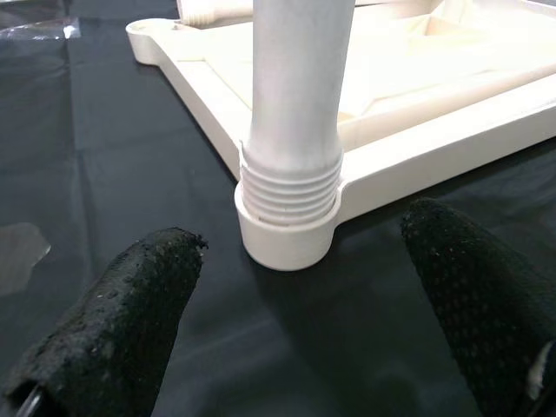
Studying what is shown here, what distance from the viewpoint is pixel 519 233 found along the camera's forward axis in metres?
0.211

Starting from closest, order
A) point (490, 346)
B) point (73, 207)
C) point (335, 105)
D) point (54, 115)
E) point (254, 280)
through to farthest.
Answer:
point (490, 346)
point (335, 105)
point (254, 280)
point (73, 207)
point (54, 115)

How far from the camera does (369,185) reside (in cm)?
19.2

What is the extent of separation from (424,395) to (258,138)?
0.127m

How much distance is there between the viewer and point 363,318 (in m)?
0.175

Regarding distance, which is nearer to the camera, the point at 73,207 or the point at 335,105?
the point at 335,105

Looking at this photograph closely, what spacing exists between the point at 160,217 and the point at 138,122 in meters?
0.131

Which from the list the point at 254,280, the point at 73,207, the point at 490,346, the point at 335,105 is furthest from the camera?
the point at 73,207

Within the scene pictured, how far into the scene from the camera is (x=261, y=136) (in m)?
0.141

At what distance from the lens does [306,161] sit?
144 millimetres

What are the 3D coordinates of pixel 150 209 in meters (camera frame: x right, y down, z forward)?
(-0.088, 0.001, 0.235)

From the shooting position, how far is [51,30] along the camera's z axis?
0.493 meters

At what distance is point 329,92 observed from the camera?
0.128m

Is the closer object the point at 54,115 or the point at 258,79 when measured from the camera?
the point at 258,79

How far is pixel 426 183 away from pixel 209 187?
0.144 meters

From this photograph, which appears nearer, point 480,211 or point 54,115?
point 480,211

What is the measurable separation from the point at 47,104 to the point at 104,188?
16.4 cm

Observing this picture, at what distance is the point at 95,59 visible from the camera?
1.392 ft

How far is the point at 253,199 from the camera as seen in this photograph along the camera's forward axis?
0.527 ft

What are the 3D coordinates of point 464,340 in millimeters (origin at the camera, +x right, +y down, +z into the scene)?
(38, 28, 74)

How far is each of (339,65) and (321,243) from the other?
0.295 ft

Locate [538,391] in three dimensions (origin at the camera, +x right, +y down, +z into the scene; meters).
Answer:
(0.041, 0.029, 0.056)
